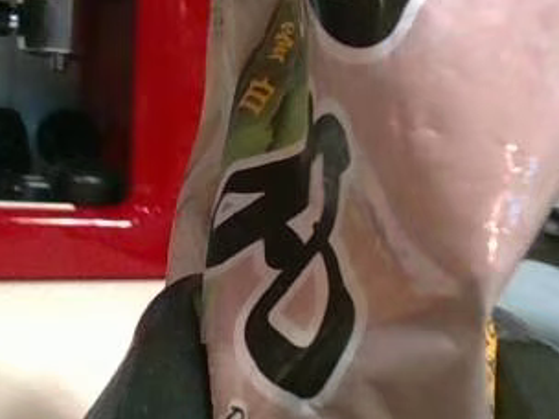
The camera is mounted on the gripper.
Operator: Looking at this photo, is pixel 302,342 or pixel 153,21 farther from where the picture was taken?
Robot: pixel 153,21
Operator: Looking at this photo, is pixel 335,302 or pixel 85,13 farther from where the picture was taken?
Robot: pixel 85,13
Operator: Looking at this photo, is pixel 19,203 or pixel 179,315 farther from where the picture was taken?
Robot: pixel 19,203
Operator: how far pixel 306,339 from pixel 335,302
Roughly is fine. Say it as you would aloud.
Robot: four millimetres
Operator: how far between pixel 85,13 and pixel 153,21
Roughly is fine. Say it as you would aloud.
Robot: sixty-nine millimetres
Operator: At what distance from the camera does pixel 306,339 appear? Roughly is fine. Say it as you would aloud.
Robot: sixty-three millimetres
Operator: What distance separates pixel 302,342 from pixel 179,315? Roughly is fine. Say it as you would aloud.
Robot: nineteen millimetres
